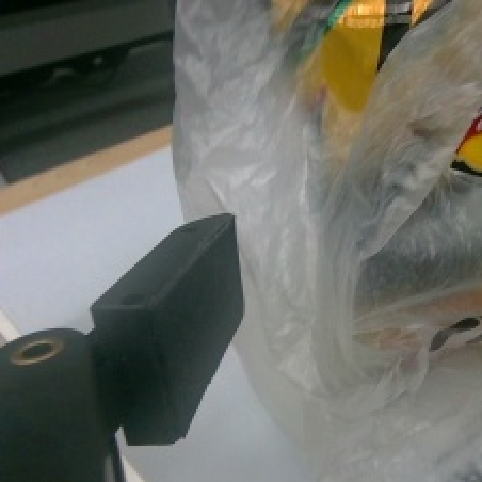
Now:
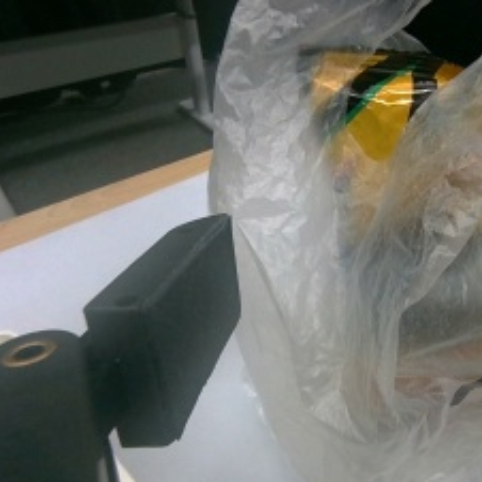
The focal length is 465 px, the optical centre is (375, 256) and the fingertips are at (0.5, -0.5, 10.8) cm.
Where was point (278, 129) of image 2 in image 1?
[246, 71]
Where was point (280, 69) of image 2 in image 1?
[248, 3]
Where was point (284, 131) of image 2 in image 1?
[253, 74]
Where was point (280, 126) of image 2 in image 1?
[249, 69]
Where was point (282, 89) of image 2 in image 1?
[250, 27]
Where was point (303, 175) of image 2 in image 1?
[274, 124]
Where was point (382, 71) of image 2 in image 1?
out of view
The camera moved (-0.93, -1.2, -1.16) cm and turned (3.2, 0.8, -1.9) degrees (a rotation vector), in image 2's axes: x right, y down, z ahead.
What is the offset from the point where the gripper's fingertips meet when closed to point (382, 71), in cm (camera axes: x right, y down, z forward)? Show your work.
Match in image 1: out of view, so can't triangulate
Depth ≈ 15.0 cm
Right of the camera = (x - centre x) · depth / focal length = (382 - 375) · 15.0 / 465 = 0.2 cm
Down from the camera = (y - centre y) · depth / focal length = (71 - 256) · 15.0 / 465 = -6.0 cm
Offset = (right, down, depth) - fingertips = (0.2, -6.0, 15.0) - (0.5, -0.5, 10.8) = (-0.3, -5.5, 4.2) cm
Between the fingers? no
